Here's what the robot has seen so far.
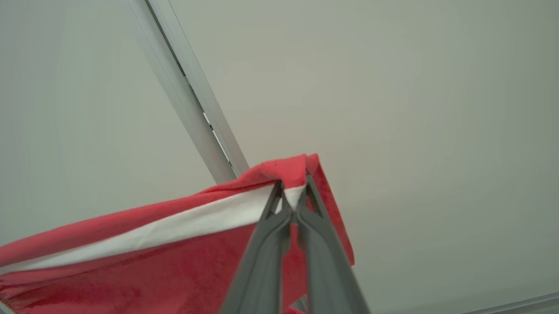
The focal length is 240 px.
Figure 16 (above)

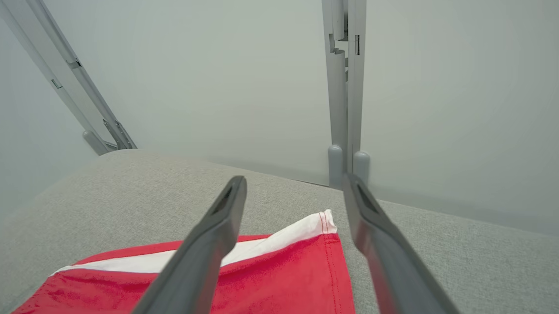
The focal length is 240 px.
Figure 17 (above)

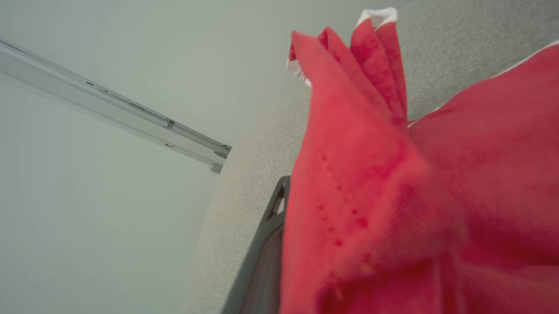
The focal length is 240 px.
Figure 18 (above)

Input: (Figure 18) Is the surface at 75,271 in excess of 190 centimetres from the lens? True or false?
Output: False.
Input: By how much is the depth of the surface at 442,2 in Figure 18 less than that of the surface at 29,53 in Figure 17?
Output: 59.6 centimetres.
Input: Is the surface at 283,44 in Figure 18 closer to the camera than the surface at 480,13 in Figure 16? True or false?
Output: False.
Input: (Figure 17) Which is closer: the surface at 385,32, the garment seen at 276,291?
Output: The garment seen at 276,291.
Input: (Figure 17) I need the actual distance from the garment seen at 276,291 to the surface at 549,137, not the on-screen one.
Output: ~51.9 centimetres.
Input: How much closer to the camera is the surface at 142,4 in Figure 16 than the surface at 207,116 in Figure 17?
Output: 39.5 centimetres.
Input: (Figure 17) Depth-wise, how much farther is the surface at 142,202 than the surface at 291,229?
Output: ~8.8 centimetres.
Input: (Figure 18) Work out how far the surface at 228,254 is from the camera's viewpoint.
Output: ~35.9 centimetres.
